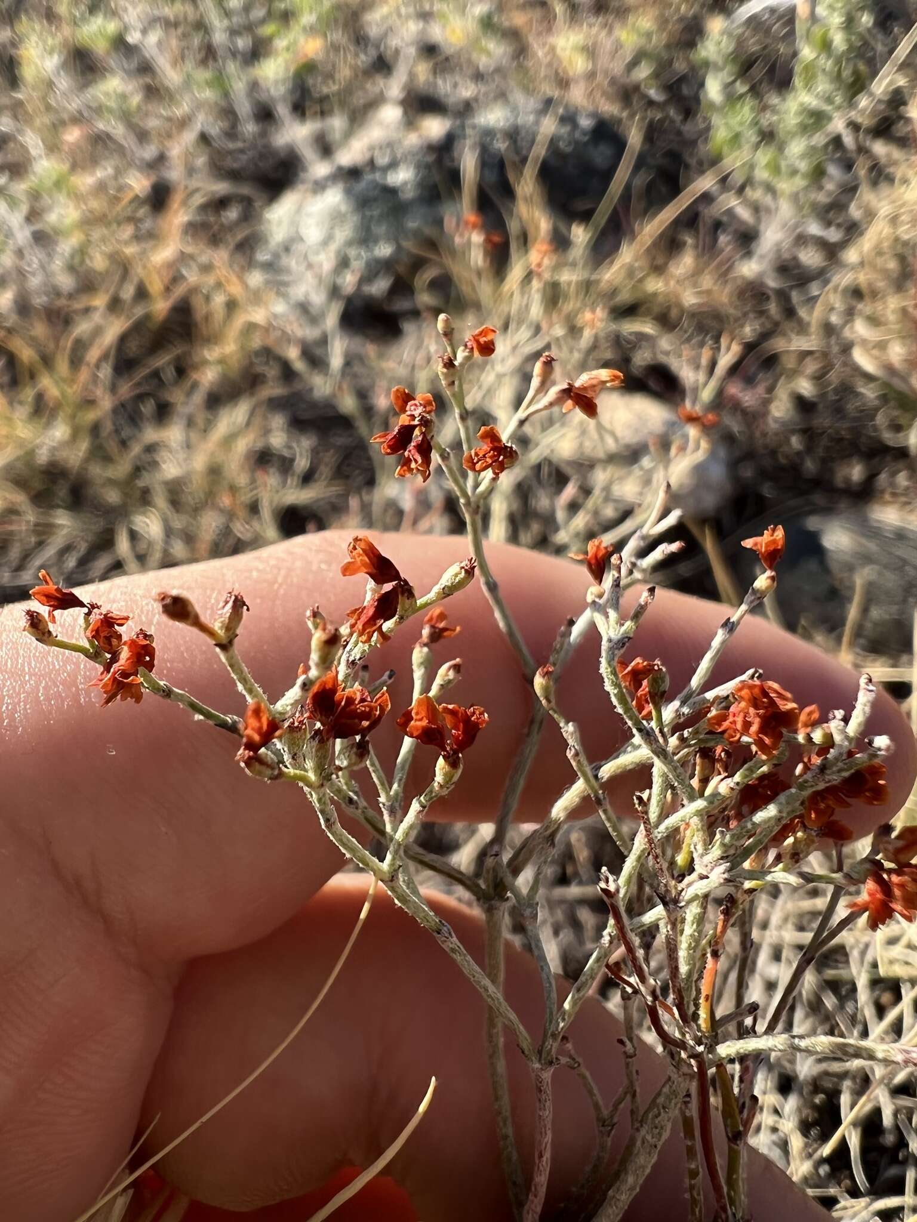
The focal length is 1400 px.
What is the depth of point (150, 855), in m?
0.130
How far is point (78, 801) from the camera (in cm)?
12.8
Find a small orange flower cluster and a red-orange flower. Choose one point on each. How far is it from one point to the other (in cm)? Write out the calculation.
Small orange flower cluster: at (100, 637), depth ≈ 9.9 cm
Red-orange flower: at (757, 716), depth ≈ 9.7 cm
Offset across the image ≈ 4.6 cm
Depth offset = 9.9 − 9.7 = 0.2 cm
Straight-line distance = √(offset across the image² + depth offset²) = √(4.6² + 0.2²) = 4.6 cm
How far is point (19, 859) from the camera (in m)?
0.125
